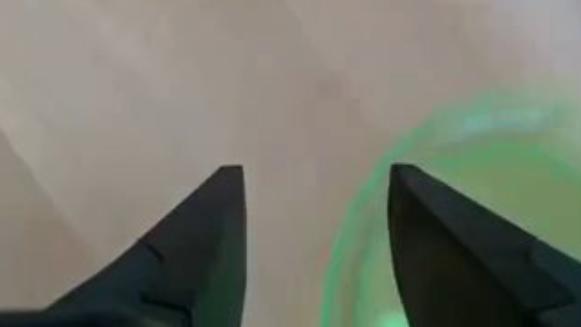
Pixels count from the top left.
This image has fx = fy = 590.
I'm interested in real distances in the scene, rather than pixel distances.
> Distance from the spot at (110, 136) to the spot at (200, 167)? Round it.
3 cm
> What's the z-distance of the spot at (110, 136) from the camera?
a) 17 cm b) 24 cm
a) 17 cm
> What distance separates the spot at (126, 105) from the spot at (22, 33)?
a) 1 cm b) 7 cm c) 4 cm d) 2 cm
c) 4 cm
